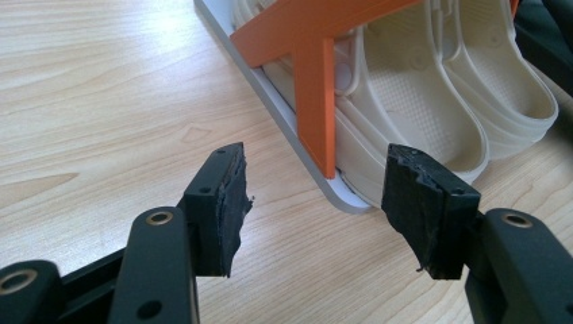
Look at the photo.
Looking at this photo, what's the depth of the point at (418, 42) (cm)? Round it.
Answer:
21 cm
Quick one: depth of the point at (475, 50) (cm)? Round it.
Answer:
27 cm
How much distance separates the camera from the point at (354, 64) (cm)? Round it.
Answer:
17 cm
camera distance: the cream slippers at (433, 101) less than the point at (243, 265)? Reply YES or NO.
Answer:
NO
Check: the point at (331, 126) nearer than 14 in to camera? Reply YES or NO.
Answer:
YES
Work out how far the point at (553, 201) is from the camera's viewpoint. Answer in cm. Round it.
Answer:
27 cm
